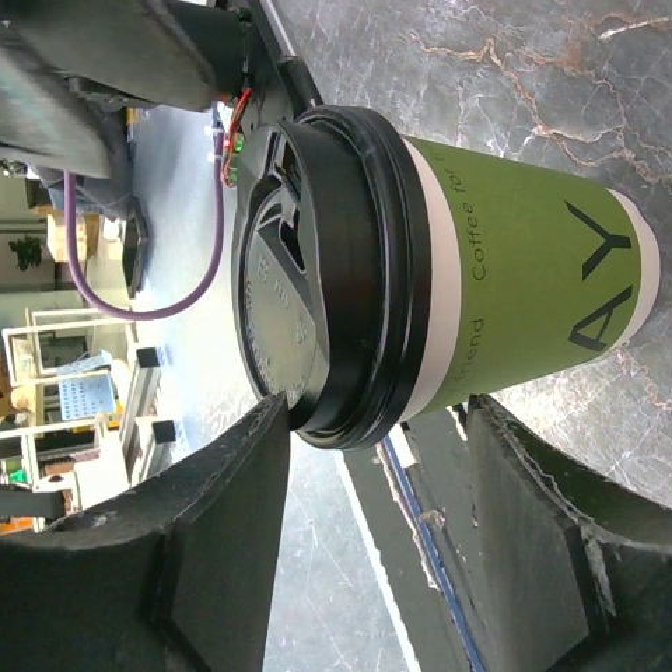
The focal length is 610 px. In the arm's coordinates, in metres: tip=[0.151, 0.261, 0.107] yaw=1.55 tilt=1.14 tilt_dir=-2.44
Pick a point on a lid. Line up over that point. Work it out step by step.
Lid: pixel (329, 287)
Spot straight below the gripper: (379, 406)
Offset right in the picture ~ 0.014 m (measured parallel to the ground, though from here the point appears left of the landing spot)
Offset up in the picture ~ 0.030 m
Picture right, in the arm's axes = (cos(yaw), sin(yaw)) = (cos(1.55), sin(1.55)) = (0.021, 1.000)
Picture up, in the arm's axes = (-sin(yaw), cos(yaw)) = (-1.000, 0.021)
Move = offset right * picture right + offset up * picture up = 0.014 * (0.021, 1.000) + 0.030 * (-1.000, 0.021) = (-0.030, 0.015) m
New position = tip + move = (0.151, 0.261) + (-0.030, 0.015) = (0.121, 0.276) m
Distance to move = sqrt((-0.030)**2 + 0.015**2) = 0.034 m
Lined up before the move (within 0.02 m)? 0.034 >= 0.02, so no
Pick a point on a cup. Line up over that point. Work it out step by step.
Cup: pixel (448, 269)
Spot straight below the gripper: (379, 406)
Offset right in the picture ~ 0.020 m
Offset up in the picture ~ 0.033 m
Picture right, in the arm's axes = (cos(yaw), sin(yaw)) = (cos(1.55), sin(1.55)) = (0.021, 1.000)
Picture up, in the arm's axes = (-sin(yaw), cos(yaw)) = (-1.000, 0.021)
Move = offset right * picture right + offset up * picture up = 0.020 * (0.021, 1.000) + 0.033 * (-1.000, 0.021) = (-0.033, 0.021) m
New position = tip + move = (0.151, 0.261) + (-0.033, 0.021) = (0.118, 0.282) m
Distance to move = sqrt((-0.033)**2 + 0.021**2) = 0.039 m
Lined up before the move (within 0.02 m)? 0.039 >= 0.02, so no
